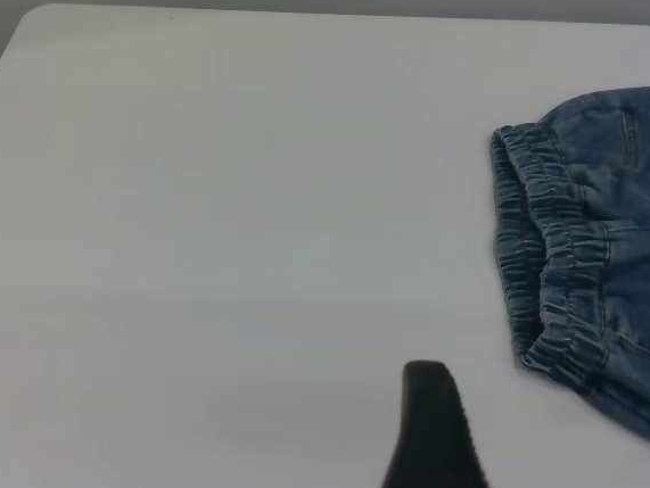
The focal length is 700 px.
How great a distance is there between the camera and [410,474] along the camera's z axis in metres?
0.089

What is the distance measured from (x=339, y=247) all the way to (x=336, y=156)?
100 mm

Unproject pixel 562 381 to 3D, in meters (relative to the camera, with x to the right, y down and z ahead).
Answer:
(0.158, 0.092, 0.466)

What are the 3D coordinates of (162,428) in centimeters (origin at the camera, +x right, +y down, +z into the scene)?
(-10.4, 11.8, 44.5)

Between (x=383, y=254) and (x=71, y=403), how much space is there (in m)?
0.246

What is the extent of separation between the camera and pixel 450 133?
62.3 centimetres

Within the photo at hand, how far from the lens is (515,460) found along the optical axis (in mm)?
438

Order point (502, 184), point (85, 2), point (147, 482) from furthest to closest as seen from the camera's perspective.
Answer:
point (85, 2), point (502, 184), point (147, 482)

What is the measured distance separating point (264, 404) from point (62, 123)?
0.330 meters

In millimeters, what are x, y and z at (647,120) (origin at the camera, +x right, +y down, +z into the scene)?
(286, -110, 631)

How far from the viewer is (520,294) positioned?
507mm

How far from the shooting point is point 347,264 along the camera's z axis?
0.531 meters

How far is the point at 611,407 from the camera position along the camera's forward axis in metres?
0.457

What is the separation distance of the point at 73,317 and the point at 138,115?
0.216 m

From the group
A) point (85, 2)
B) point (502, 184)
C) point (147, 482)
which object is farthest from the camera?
point (85, 2)

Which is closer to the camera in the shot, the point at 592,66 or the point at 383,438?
the point at 383,438

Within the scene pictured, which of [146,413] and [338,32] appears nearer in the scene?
[146,413]

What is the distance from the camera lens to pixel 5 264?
0.523 metres

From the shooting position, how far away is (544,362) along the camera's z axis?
1.528 ft

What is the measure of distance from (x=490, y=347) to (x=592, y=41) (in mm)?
384

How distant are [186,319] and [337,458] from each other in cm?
14.8

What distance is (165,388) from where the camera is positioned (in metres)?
0.462
